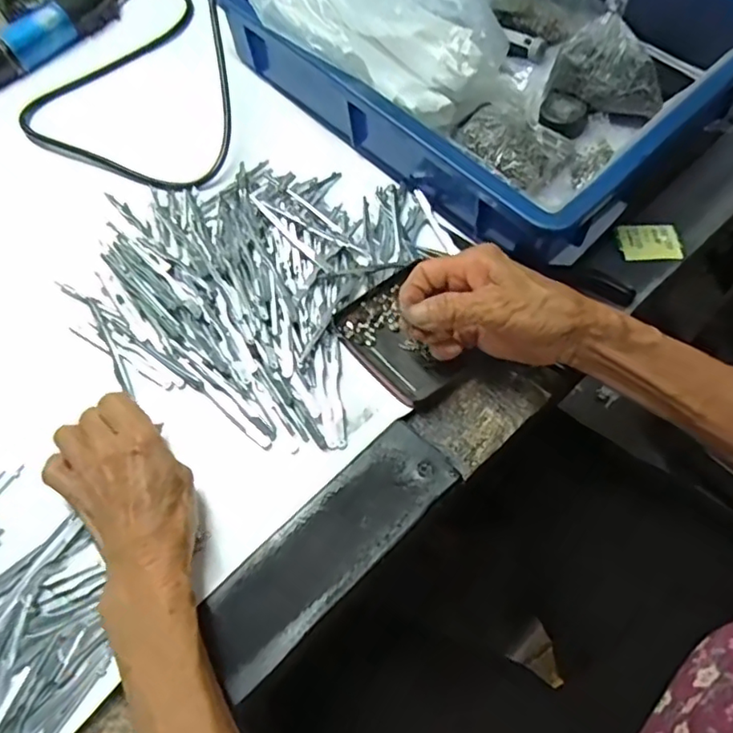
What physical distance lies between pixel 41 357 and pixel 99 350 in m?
0.048

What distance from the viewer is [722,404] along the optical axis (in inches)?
13.64

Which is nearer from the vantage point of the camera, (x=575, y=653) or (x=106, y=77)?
(x=575, y=653)

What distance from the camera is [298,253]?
0.457 m

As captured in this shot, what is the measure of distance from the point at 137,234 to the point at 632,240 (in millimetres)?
404

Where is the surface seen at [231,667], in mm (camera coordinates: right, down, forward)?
(-73, 162, 308)

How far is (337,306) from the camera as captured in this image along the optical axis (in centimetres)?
44.2

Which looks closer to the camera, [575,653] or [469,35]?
[469,35]

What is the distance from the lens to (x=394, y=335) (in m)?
0.432

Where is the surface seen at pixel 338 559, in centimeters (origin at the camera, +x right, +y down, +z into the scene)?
(-1.7, 11.3, 33.8)

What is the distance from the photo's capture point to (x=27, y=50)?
0.619 m

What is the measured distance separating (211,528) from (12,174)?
0.433m

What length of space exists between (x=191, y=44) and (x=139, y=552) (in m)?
0.487

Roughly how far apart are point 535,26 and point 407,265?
0.314 metres

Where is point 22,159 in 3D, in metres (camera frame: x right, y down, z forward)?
(-0.337, -0.201, 0.571)

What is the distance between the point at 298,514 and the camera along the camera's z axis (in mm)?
353

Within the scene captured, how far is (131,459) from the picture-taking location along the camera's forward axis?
32.4cm

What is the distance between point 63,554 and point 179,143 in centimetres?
37.4

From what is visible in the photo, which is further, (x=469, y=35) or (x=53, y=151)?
(x=53, y=151)

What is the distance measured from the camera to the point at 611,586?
532 mm

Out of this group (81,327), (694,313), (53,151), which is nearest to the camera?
(81,327)

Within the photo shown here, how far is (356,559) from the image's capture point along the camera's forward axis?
0.338m

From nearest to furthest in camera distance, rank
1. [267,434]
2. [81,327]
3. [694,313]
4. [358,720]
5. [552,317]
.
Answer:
[552,317] → [267,434] → [81,327] → [358,720] → [694,313]
